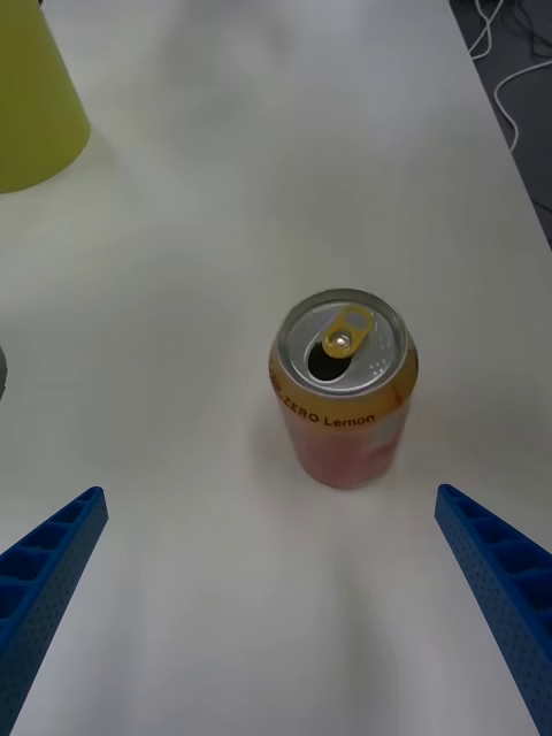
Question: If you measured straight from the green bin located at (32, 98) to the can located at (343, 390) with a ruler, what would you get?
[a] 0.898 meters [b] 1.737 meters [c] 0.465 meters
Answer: [c]

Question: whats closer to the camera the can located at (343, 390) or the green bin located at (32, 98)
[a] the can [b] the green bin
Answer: [a]

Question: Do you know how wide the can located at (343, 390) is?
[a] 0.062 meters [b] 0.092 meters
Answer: [a]

